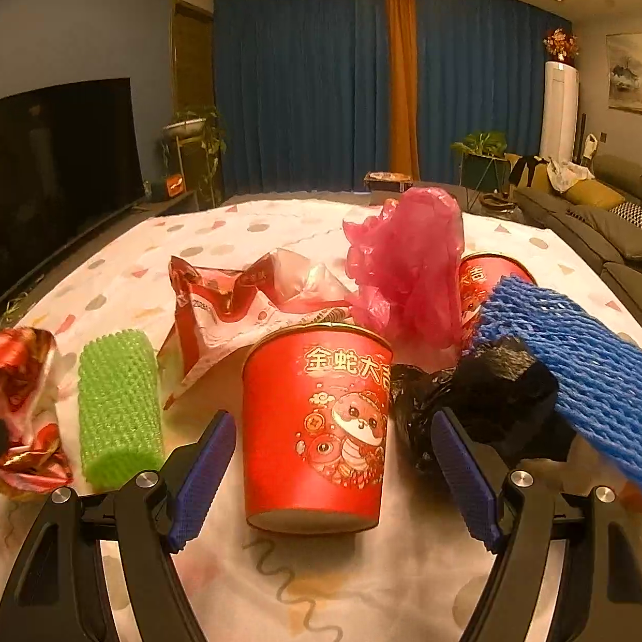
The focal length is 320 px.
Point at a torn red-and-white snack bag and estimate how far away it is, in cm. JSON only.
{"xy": [236, 308], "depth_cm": 18.3}
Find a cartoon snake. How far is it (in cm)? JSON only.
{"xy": [359, 421], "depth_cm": 11.8}
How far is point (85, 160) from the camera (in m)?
1.075
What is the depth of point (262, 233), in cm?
39.8
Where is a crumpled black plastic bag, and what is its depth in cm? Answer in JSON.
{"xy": [479, 396], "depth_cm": 10.5}
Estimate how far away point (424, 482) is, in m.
0.141
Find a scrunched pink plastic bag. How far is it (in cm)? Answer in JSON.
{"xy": [406, 266], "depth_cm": 18.3}
